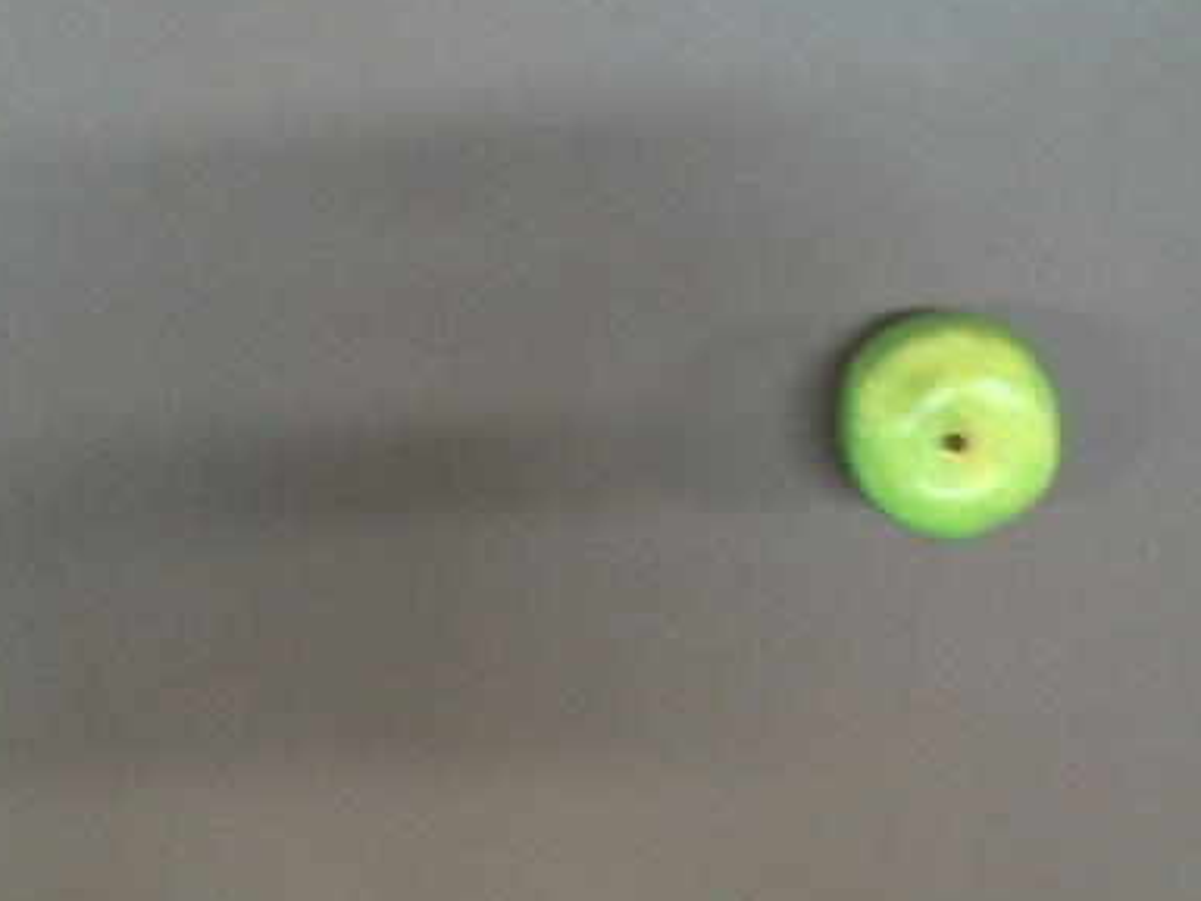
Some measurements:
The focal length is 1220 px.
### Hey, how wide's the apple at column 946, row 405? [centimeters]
Best guess: 7.7 centimeters.

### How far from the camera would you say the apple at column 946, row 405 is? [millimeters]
That's 425 millimeters.

